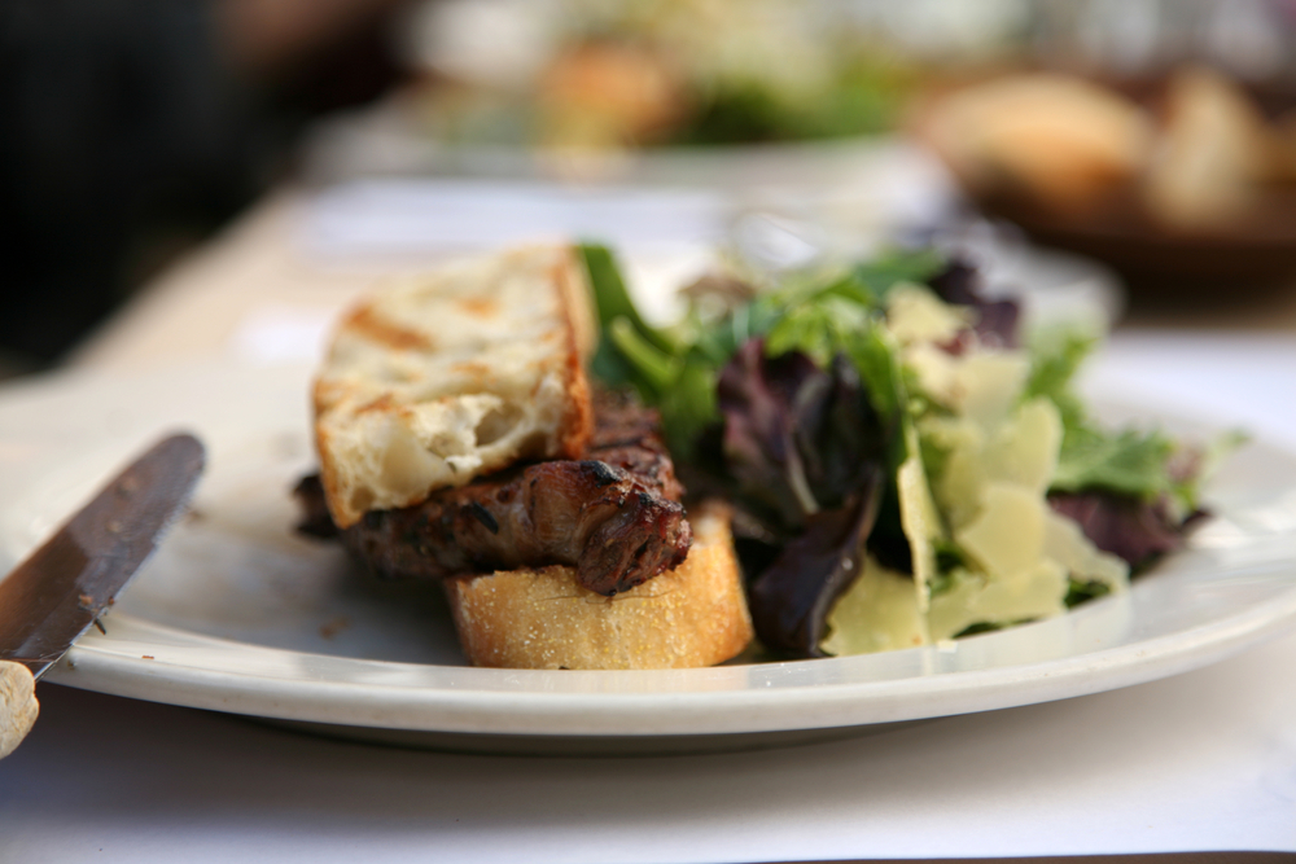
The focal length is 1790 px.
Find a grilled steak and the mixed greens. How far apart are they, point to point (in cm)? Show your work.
Grilled steak: at (538, 514), depth ≈ 35.0 cm
Mixed greens: at (897, 452), depth ≈ 39.7 cm
Gap across the image ≈ 7.7 cm
Depth gap = 39.7 − 35.0 = 4.7 cm
Straight-line distance = √(gap across the image² + depth gap²) = √(7.7² + 4.7²) = 9.0 cm
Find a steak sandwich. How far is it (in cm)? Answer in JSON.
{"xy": [515, 477], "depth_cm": 37.0}
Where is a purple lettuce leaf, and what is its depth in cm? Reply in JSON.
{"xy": [796, 433], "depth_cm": 40.3}
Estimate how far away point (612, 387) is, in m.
0.45
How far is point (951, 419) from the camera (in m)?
0.42
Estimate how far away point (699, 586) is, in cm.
36.0
